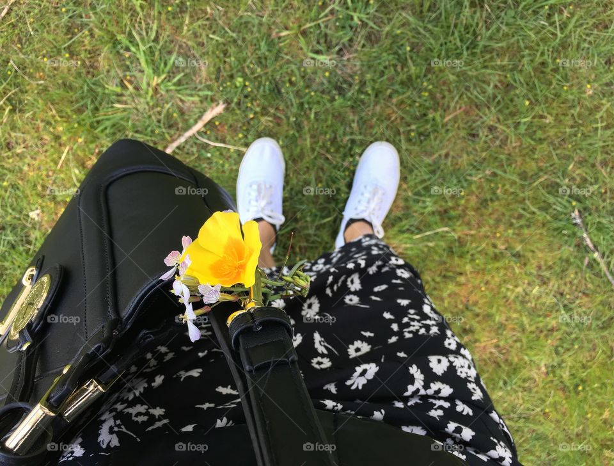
Would a ruler show the white sneaker located at <261, 182> as wider than 13 centimeters?
Answer: no
How wide is the yellow flower located at <225, 251> from the gripper's point of view? Round it. Tell me briefly.
Answer: Somewhere near 6 centimeters.
What is the maximum extent of the small stick located at <196, 126>? Round it. Answer in a sentence.
Answer: It measures roughly 14 centimeters.
Would you say the yellow flower located at <225, 251> or the sneaker shoelace located at <369, 208> is farther from the camera? Answer in a sentence.
Answer: The sneaker shoelace is further away.
